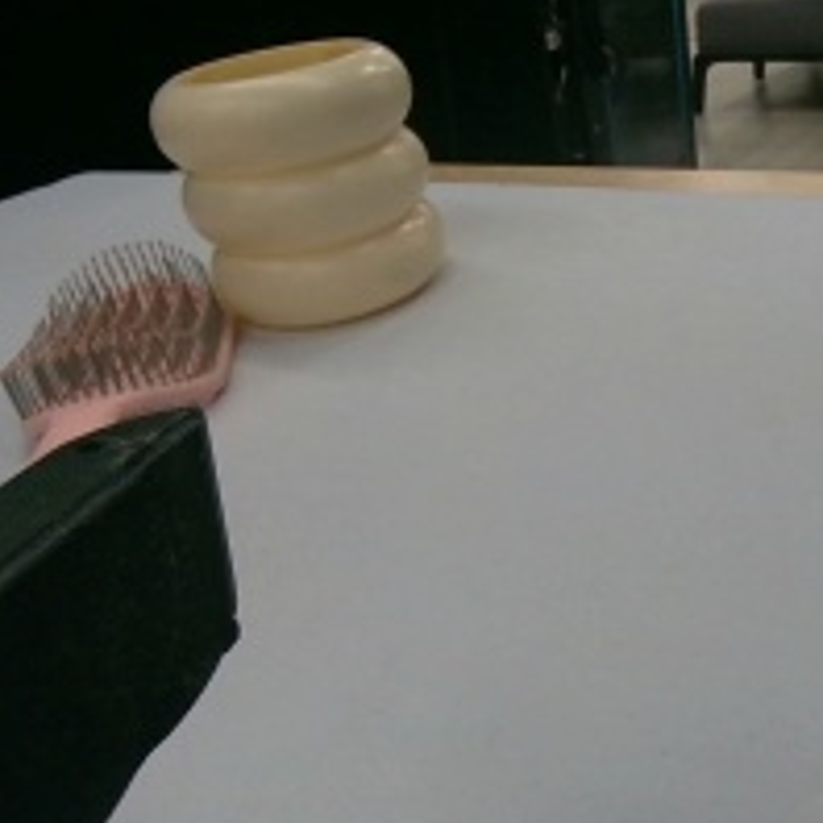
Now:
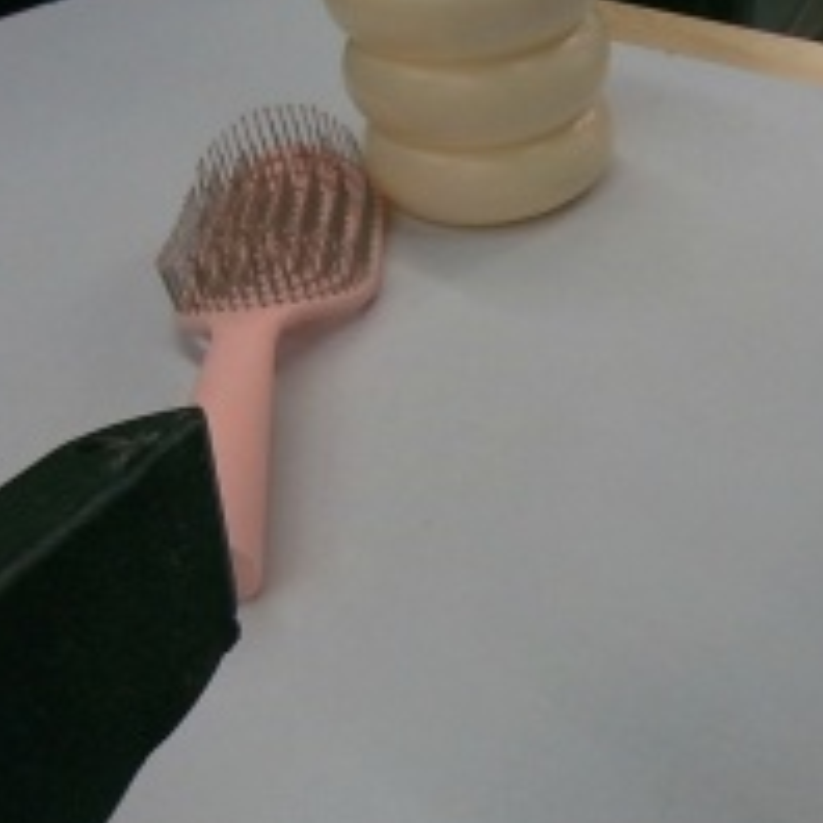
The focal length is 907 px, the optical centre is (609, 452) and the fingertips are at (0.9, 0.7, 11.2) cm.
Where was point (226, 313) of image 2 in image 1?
[70, 406]
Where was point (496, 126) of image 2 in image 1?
[327, 227]
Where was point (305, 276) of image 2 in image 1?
[150, 370]
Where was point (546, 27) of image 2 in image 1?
[361, 134]
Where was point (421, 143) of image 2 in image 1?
[260, 253]
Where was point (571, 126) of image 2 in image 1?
[400, 226]
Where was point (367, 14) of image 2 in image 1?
[198, 141]
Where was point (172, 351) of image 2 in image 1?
[16, 455]
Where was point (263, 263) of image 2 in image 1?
[110, 365]
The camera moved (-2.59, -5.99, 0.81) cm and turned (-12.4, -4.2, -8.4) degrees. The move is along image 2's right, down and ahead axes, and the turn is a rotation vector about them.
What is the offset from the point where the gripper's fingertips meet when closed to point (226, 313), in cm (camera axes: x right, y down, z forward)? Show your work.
In image 1: (70, 406)
Lens distortion: small
With the camera's turn undone = (70, 406) rotated by (12.4, 4.2, 8.4) degrees = (162, 135)
Parallax in y = 135 - 313 = -178 px
Pixels from centre = 135 - 452 = -317 px
Depth = (focal length * move down - pixels from centre * move ahead) / parallax = (907 * (-5.99) - (-317) * 0.81) / (-178) = (-5432.93 - (-256.77)) / (-178) = -5176.16 / (-178) = 29.1 cm
Right of the camera = (x - centre x) * depth / focal length = (226 - 609) * 29.1 / 907 = -12.3 cm
Down from the camera = (y - centre y) * depth / focal length = (313 - 452) * 29.1 / 907 = -4.5 cm
Offset = (right, down, depth) - fingertips = (-12.3, -4.5, 29.1) - (0.9, 0.7, 11.2) = (-13.2, -5.2, 17.9) cm
Between the fingers? no
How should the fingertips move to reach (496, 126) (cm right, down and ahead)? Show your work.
In image 1: (327, 227)
Lens distortion: small
With the camera's turn undone = (327, 227) rotated by (12.4, 4.2, 8.4) degrees = (430, -28)
Parallax in y = -28 - 126 = -154 px
Pixels from centre = -28 - 452 = -480 px
Depth = (focal length * move down - pixels from centre * move ahead) / parallax = (907 * (-5.99) - (-480) * 0.81) / (-154) = (-5432.93 - (-388.8)) / (-154) = -5044.13 / (-154) = 32.8 cm
Right of the camera = (x - centre x) * depth / focal length = (496 - 609) * 32.8 / 907 = -4.1 cm
Down from the camera = (y - centre y) * depth / focal length = (126 - 452) * 32.8 / 907 = -11.8 cm
Offset = (right, down, depth) - fingertips = (-4.1, -11.8, 32.8) - (0.9, 0.7, 11.2) = (-5.0, -12.5, 21.6) cm
Between the fingers? no
